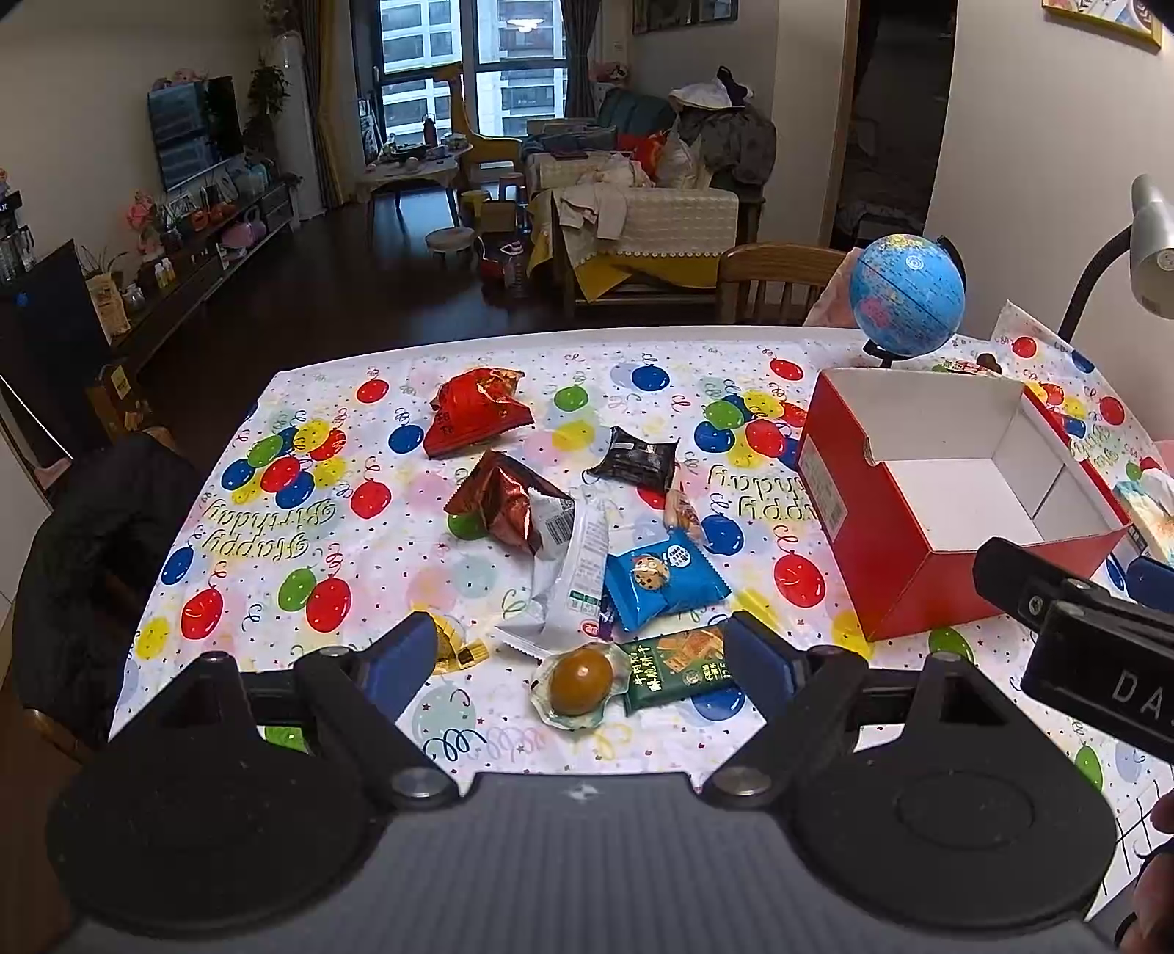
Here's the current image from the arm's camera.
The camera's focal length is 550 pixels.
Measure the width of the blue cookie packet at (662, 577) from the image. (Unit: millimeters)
Somewhere near 52 millimeters.
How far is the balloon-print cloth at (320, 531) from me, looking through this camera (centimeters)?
Roughly 44.4 centimeters from the viewpoint.
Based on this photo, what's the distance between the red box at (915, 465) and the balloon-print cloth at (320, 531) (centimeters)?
Just about 58.7 centimeters.
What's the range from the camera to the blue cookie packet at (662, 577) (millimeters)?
About 378 millimeters.
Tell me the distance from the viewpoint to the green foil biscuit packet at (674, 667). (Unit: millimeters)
Close to 346 millimeters.
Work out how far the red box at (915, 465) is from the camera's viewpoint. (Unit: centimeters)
The red box at (915, 465) sits about 50.1 centimeters away.
